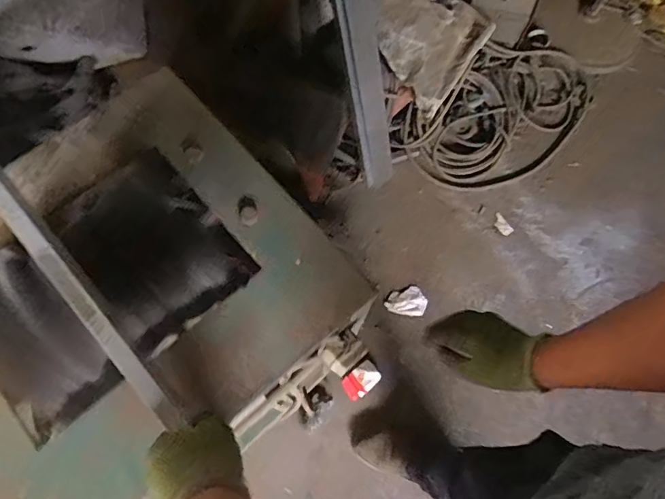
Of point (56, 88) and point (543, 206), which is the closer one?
point (56, 88)

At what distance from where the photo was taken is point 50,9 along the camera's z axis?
124.2 cm

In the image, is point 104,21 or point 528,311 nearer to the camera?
point 104,21

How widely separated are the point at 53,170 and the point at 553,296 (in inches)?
51.72

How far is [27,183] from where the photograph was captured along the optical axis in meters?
0.70

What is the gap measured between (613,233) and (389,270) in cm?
69.5

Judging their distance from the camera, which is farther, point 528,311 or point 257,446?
point 528,311

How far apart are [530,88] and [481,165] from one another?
1.118 ft

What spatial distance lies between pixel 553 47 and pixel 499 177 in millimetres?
525

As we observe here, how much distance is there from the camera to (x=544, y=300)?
1453mm

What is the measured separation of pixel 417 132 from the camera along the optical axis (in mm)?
1573

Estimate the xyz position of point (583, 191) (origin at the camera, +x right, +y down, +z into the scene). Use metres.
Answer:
(0.797, -0.184, 1.574)

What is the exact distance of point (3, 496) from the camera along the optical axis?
1.893ft

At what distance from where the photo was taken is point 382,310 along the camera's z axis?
1.42m

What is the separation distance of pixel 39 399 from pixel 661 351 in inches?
27.08

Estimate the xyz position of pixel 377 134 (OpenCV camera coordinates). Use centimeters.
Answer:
(12.9, -33.3, 143.4)

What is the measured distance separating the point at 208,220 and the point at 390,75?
0.83 metres

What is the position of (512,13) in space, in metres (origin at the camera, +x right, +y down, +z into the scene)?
(0.579, -0.758, 1.598)

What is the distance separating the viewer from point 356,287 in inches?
26.94

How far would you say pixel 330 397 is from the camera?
132.4 cm

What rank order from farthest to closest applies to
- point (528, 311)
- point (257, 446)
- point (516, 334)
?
point (528, 311)
point (257, 446)
point (516, 334)

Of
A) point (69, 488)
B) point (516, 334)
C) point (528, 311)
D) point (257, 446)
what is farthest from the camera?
point (528, 311)

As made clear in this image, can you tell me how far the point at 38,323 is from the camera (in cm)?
60.0
